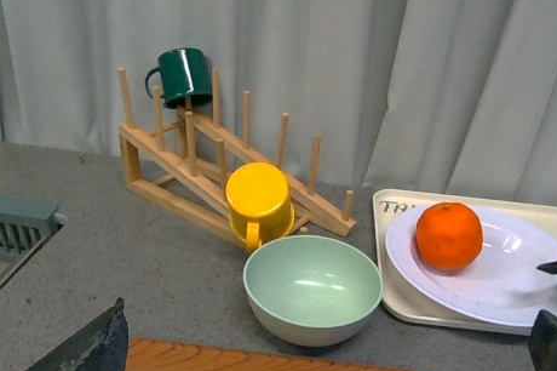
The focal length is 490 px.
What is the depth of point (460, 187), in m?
0.722
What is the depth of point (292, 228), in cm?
61.8
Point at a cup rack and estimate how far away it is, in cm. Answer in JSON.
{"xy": [188, 125], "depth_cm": 62.4}
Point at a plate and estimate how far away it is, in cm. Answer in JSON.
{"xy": [503, 289], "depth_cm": 56.4}
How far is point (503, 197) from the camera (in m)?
0.720
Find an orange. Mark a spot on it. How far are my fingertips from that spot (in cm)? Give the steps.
Where the fingertips would meet: pixel (329, 324), depth ≈ 10.2 cm
Orange: pixel (448, 229), depth ≈ 53.9 cm
Ahead = object depth - fingertip depth = 53.9 - 10.2 = 43.7 cm
Right of the fingertips ≈ 17.7 cm
Down from the fingertips ≈ -2.6 cm
Distance = sqrt(ahead^2 + right^2 + down^2) = sqrt(43.7^2 + 17.7^2 + (-2.6)^2) = 47.2 cm
